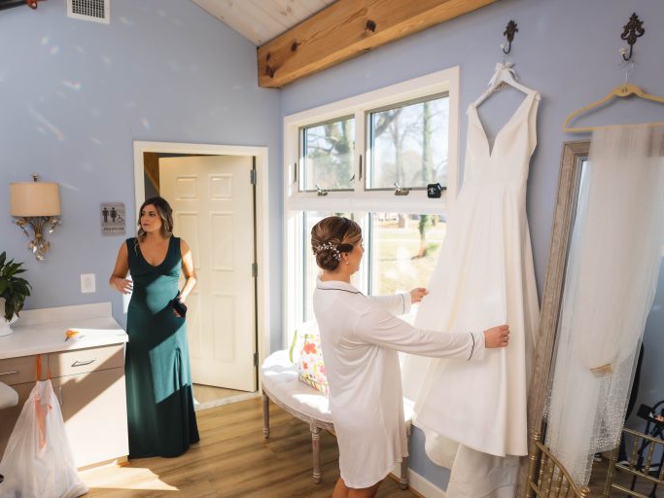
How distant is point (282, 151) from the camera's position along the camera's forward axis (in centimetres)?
387

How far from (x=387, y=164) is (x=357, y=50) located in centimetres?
66

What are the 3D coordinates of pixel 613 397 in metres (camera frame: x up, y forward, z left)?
(-0.49, 1.65, -0.94)

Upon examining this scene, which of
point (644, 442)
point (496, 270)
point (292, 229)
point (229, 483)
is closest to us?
point (644, 442)

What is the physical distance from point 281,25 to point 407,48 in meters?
1.11

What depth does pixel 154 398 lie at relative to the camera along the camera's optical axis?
122 inches

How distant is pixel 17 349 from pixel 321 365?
62.7 inches

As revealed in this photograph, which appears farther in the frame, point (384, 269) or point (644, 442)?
point (384, 269)

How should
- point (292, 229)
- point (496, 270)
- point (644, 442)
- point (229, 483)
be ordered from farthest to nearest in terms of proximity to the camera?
point (292, 229) > point (229, 483) > point (496, 270) > point (644, 442)

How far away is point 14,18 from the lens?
9.71 feet

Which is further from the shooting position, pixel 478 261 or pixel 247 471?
pixel 247 471

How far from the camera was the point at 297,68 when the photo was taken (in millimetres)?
3255

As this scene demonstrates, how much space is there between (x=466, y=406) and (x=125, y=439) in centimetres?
211

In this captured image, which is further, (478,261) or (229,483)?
(229,483)

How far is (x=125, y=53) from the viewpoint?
10.8 feet

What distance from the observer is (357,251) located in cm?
196

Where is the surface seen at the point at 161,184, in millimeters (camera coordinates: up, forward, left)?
(529, 4156, 1388)

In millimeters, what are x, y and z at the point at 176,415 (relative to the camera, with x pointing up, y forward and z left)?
(-1026, 3128, 956)

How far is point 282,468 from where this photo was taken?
9.85 feet

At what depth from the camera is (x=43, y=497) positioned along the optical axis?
8.44 ft

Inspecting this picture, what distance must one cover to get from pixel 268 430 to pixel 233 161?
196 cm

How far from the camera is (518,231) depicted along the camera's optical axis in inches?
77.5

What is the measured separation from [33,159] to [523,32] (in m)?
2.79
